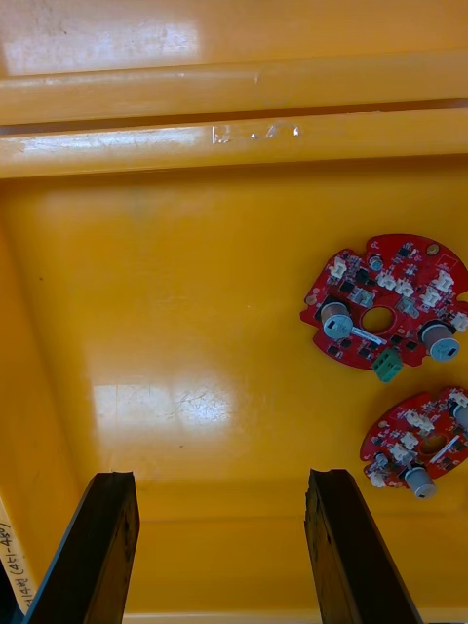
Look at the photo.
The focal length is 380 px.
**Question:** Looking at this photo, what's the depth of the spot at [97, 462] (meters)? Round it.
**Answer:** 0.28 meters.

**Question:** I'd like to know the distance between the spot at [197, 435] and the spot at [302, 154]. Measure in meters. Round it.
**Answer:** I'd say 0.21 meters.

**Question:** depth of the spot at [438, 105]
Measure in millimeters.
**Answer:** Estimated at 132 millimeters.

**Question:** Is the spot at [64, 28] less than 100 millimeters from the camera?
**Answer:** no

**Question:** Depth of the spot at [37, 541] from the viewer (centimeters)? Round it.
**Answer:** That's 24 centimeters.

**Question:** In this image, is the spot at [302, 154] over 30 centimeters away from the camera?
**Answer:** no

